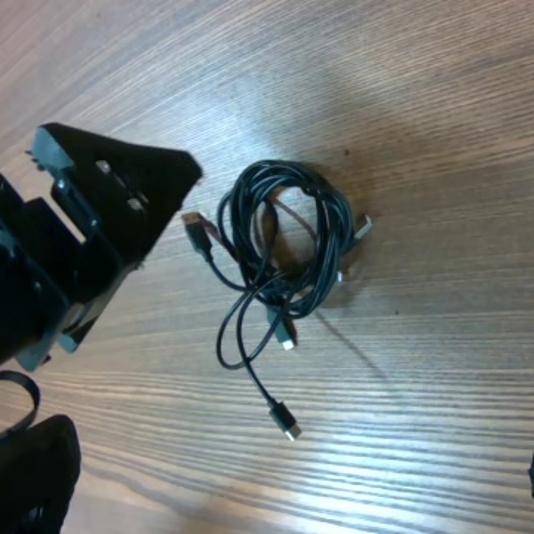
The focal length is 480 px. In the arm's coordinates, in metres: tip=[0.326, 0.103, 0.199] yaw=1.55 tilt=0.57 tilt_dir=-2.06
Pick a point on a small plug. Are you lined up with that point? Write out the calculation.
Small plug: at (281, 414)
Where the gripper would land: (498, 268)
Error right in the picture ≈ -0.146 m
Error up in the picture ≈ -0.126 m
Picture right, in the arm's axes = (cos(yaw), sin(yaw)) = (cos(1.55), sin(1.55)) = (0.021, 1.000)
Picture up, in the arm's axes = (-sin(yaw), cos(yaw)) = (-1.000, 0.021)
Move = error right × picture right + error up × picture up = -0.146 × (0.021, 1.000) + (-0.126) × (-1.000, 0.021) = (0.123, -0.149) m
Target = tip + move = (0.326, 0.103) + (0.123, -0.149) = (0.449, -0.046) m
Length of the move = √(0.123² + (-0.149)²) = 0.193 m
Lined up (within 0.02 m)? 0.193 ≥ 0.02, so no
